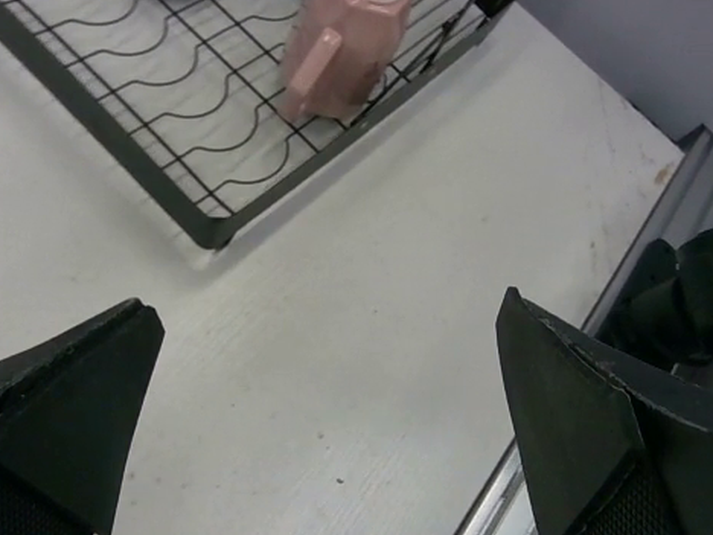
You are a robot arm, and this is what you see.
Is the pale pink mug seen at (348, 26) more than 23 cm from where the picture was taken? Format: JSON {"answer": true}
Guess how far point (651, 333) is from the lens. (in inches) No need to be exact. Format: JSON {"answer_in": 19}
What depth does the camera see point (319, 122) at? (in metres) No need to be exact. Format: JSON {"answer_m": 0.49}
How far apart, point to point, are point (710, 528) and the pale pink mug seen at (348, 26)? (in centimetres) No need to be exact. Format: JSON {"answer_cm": 39}
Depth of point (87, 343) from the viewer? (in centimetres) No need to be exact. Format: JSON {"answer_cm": 11}
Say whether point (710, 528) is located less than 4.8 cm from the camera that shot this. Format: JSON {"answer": false}
